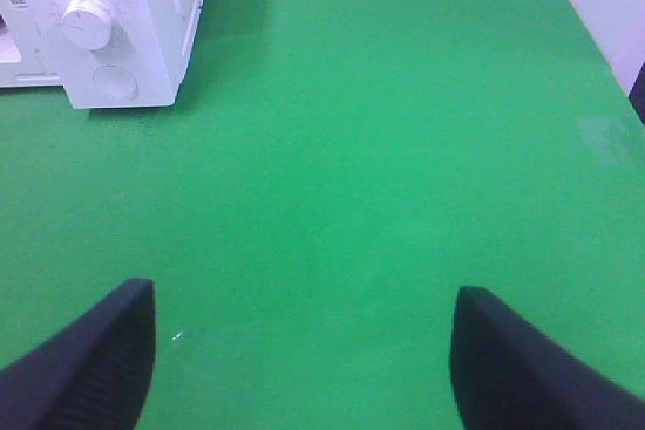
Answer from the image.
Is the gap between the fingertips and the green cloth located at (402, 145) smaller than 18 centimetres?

no

